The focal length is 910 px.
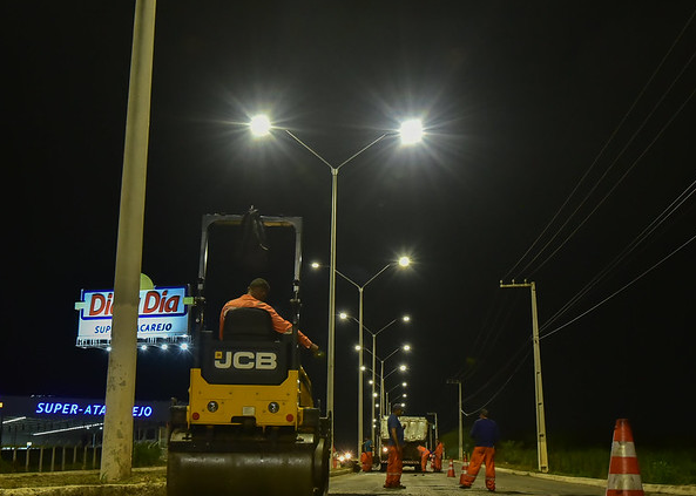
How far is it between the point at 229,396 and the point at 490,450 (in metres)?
9.71

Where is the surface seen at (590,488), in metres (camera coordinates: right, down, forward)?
(5.80, 5.75, 21.88)

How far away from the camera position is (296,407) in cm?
926

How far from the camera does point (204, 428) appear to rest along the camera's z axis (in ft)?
30.7

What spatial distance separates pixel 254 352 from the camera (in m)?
9.31

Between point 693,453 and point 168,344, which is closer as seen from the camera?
point 693,453

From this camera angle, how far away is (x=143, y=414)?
78.5m

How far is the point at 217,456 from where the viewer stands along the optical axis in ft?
29.6

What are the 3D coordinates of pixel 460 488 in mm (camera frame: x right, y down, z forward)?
(2181, 4662, 17710)

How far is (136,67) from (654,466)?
19.5m

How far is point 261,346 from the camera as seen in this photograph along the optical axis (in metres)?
9.34

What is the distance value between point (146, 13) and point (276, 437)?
6.05m

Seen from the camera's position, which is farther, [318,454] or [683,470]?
[683,470]

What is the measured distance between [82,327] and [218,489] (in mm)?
55250

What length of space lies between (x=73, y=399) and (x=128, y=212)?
235 ft

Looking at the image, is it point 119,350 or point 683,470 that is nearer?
point 119,350

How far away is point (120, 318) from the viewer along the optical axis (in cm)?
1068

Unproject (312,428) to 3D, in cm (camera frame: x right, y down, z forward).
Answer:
(-37, 189, 954)

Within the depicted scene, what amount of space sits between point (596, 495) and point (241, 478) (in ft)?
30.1

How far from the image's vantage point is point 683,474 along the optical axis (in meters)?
24.9

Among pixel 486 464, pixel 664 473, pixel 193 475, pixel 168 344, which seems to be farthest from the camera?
pixel 168 344

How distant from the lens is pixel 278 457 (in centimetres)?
911

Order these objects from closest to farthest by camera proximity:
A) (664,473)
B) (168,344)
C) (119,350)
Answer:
(119,350) → (664,473) → (168,344)
